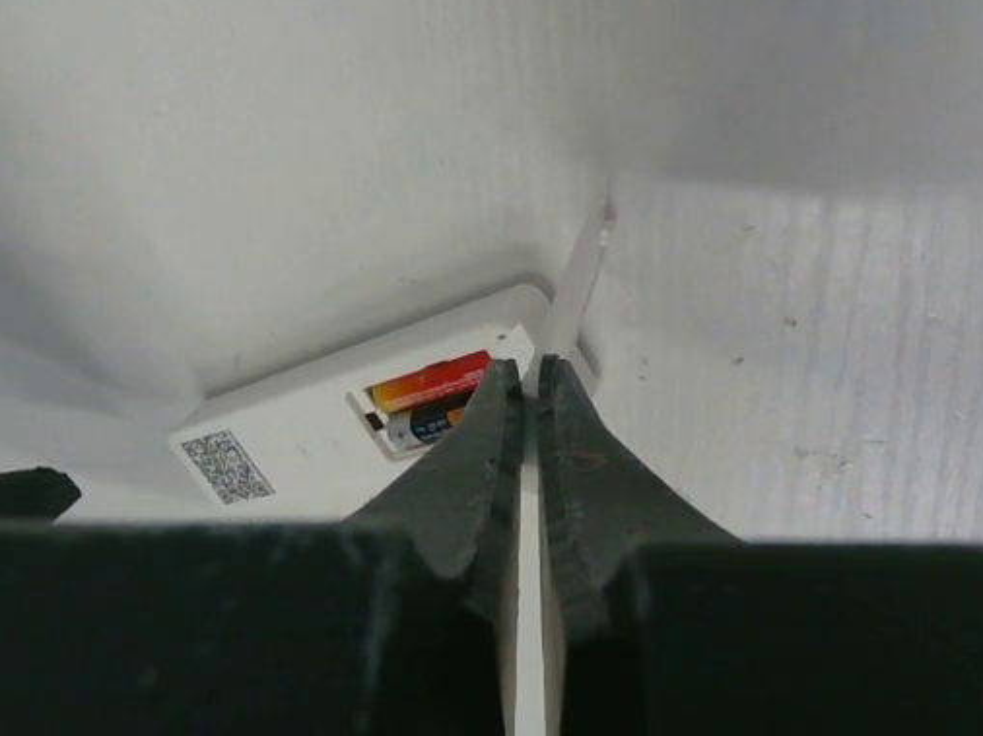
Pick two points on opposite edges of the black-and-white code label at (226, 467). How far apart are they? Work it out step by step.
Real span ~ 2.6 cm
Edges: (203, 436), (251, 500)
Span in pixels = sqrt((251 - 203)**2 + (500 - 436)**2) = 80 px
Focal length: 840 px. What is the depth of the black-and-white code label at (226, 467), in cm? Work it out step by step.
Distance from the camera = focal length * real span / span in pixels = 840 * 2.6 / 80 = 27.3 cm
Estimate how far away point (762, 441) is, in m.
0.20
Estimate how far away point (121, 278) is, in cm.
27.5
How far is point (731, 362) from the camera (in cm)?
19.8
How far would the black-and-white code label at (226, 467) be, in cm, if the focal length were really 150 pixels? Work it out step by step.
Distance from the camera = focal length * real span / span in pixels = 150 * 2.6 / 80 = 4.9 cm
